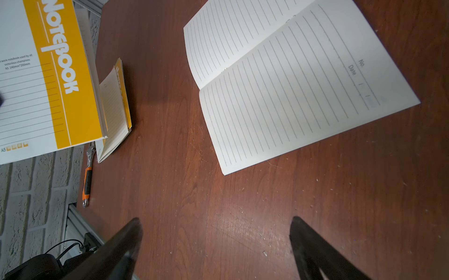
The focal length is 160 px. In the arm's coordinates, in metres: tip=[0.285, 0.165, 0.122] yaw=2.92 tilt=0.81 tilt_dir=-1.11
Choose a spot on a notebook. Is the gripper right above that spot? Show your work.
Notebook: pixel (297, 75)
Going straight down, the gripper lands at: (270, 195)
Error right in the picture ≈ 0.036 m
Error up in the picture ≈ 0.129 m
Picture right, in the arm's axes = (cos(yaw), sin(yaw)) = (cos(2.92), sin(2.92)) = (-0.976, 0.220)
Picture up, in the arm's axes = (-sin(yaw), cos(yaw)) = (-0.220, -0.976)
Move = error right × picture right + error up × picture up = 0.036 × (-0.976, 0.220) + 0.129 × (-0.220, -0.976) = (-0.064, -0.118) m
New position = tip + move = (0.285, 0.165) + (-0.064, -0.118) = (0.221, 0.047) m
Length of the move = √((-0.064)² + (-0.118)²) = 0.134 m
Lined up (within 0.02 m)? 0.134 ≥ 0.02, so no
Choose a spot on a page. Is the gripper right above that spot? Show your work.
Page: pixel (229, 25)
Going straight down, the gripper lands at: (270, 195)
Error right in the picture ≈ -0.048 m
Error up in the picture ≈ 0.223 m
Picture right, in the arm's axes = (cos(yaw), sin(yaw)) = (cos(2.92), sin(2.92)) = (-0.976, 0.220)
Picture up, in the arm's axes = (-sin(yaw), cos(yaw)) = (-0.220, -0.976)
Move = error right × picture right + error up × picture up = -0.048 × (-0.976, 0.220) + 0.223 × (-0.220, -0.976) = (-0.002, -0.228) m
New position = tip + move = (0.285, 0.165) + (-0.002, -0.228) = (0.283, -0.063) m
Length of the move = √((-0.002)² + (-0.228)²) = 0.228 m
Lined up (within 0.02 m)? 0.228 ≥ 0.02, so no
